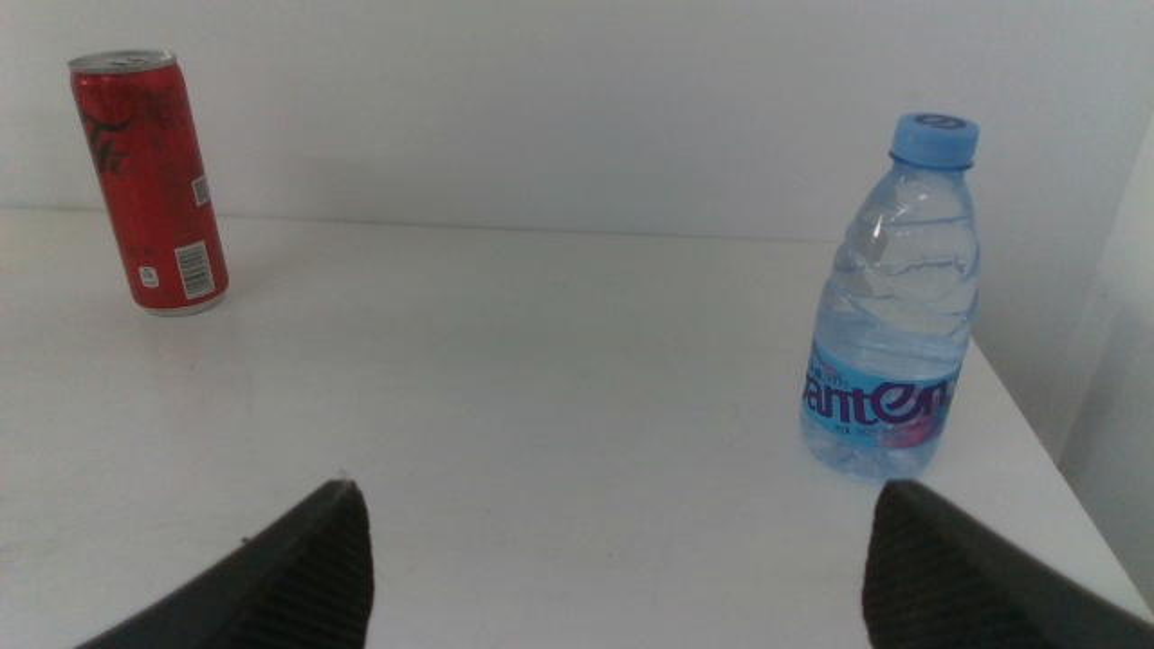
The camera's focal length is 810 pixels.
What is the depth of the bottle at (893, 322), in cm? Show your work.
True size ≈ 16.4 cm
Endpoints: (855, 476), (945, 116)
Apparent size = √((945 − 855)² + (476 − 116)²) = 371 px
Distance = focal length × true size ÷ apparent size = 810 × 16.4 ÷ 371 = 35.8 cm
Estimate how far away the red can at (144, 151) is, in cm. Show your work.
True size ≈ 15.5 cm
Endpoints: (119, 51), (185, 313)
Apparent size = √((185 − 119)² + (313 − 51)²) = 270 px
Distance = focal length × true size ÷ apparent size = 810 × 15.5 ÷ 270 = 46.5 cm
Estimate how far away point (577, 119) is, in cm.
60.2
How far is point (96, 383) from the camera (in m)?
0.440
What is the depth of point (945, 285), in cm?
34.4
